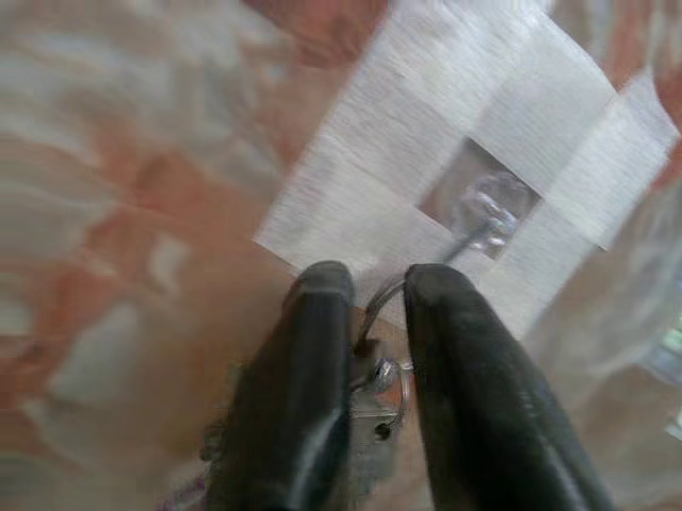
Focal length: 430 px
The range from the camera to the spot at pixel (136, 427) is 5.0 inches.
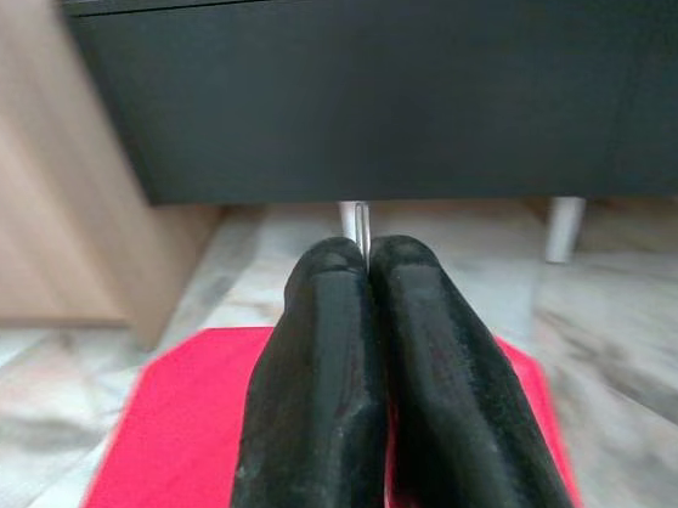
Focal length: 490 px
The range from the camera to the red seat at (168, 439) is 11.2 inches.
